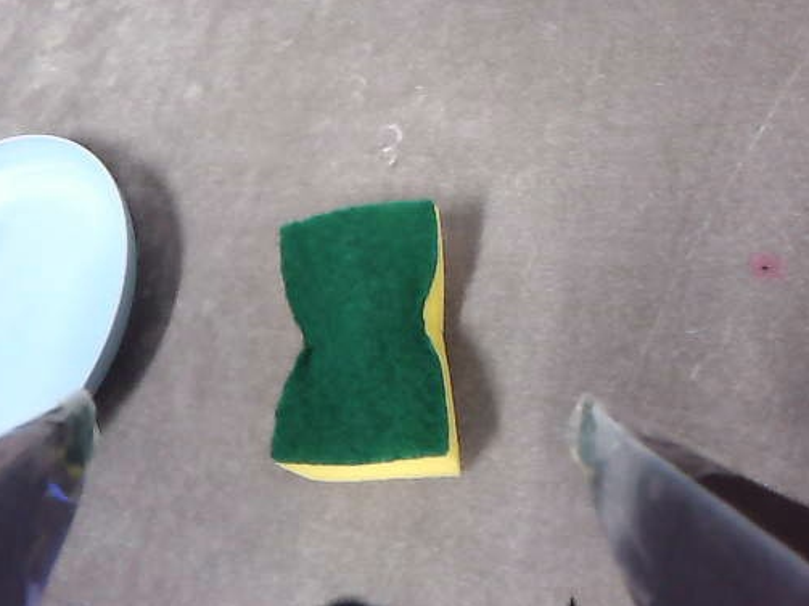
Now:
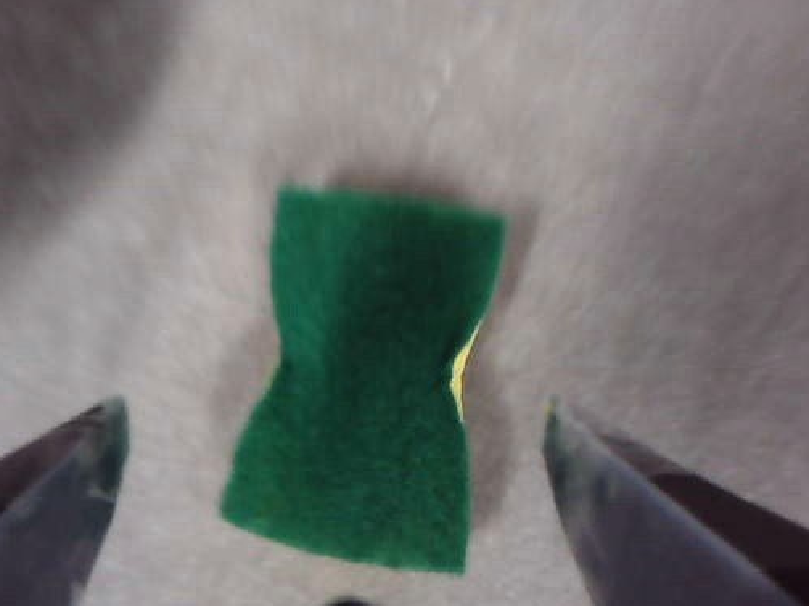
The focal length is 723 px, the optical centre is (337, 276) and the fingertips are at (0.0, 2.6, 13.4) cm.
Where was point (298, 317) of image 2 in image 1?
[305, 308]
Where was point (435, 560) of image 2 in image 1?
[423, 444]
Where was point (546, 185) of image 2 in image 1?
[484, 188]
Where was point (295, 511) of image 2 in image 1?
[319, 436]
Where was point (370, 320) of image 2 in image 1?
[349, 292]
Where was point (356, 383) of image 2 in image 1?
[348, 337]
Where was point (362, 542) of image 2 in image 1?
[368, 444]
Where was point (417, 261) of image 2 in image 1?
[374, 243]
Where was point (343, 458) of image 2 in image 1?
[346, 390]
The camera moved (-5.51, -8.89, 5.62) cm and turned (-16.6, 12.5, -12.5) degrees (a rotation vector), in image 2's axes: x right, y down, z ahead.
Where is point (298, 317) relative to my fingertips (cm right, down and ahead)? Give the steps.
Match in image 1: (305, 308)
Lens distortion: small
With the camera's turn undone = (305, 308) rotated by (16.6, -12.5, 12.5) degrees = (157, 66)
Shift in y = 66 - 317 = -251 px
Pixels from centre = 66 - 276 = -210 px
Depth = (focal length * move down - pixels from centre * move ahead) / shift = (723 * (-8.89) - (-210) * 5.62) / (-251) = (-6427.47 - (-1180.2)) / (-251) = -5247.27 / (-251) = 20.9 cm
Right of the camera = (x - centre x) * depth / focal length = (298 - 337) * 20.9 / 723 = -1.1 cm
Down from the camera = (y - centre y) * depth / focal length = (317 - 276) * 20.9 / 723 = 1.2 cm
From the fingertips = (right, down, depth) - fingertips = (-1.1, 1.2, 20.9) - (0.0, 2.6, 13.4) = (-1.1, -1.4, 7.5) cm
Would the fingertips close on that exact spot? no
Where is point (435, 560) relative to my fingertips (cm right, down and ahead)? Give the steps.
Match in image 1: (423, 444)
Lens distortion: small
With the camera's turn undone = (423, 444) rotated by (16.6, -12.5, 12.5) degrees = (250, 230)
Shift in y = 230 - 560 = -330 px
Pixels from centre = 230 - 276 = -46 px
Depth = (focal length * move down - pixels from centre * move ahead) / shift = (723 * (-8.89) - (-46) * 5.62) / (-330) = (-6427.47 - (-258.52)) / (-330) = -6168.95 / (-330) = 18.7 cm
Right of the camera = (x - centre x) * depth / focal length = (435 - 337) * 18.7 / 723 = 2.5 cm
Down from the camera = (y - centre y) * depth / focal length = (560 - 276) * 18.7 / 723 = 7.3 cm
From the fingertips = (right, down, depth) - fingertips = (2.5, 7.3, 18.7) - (0.0, 2.6, 13.4) = (2.5, 4.7, 5.3) cm
Would the fingertips close on that exact spot? no
